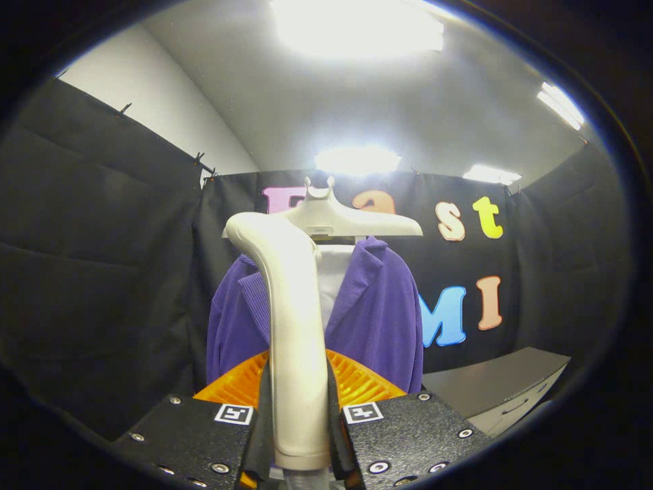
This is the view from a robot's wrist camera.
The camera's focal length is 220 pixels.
The z-distance from the camera to the purple jacket near 379,320 is 311 millimeters.
The z-distance from the camera to the cream garment steamer handle near 294,327 is 110 millimeters.
The z-distance from the camera to the white shirt near 335,279 is 350 millimeters.
The z-distance from the camera to the surface at 173,198 is 817 millimeters.
The z-distance from the camera to the surface at 383,290 is 333 millimeters.
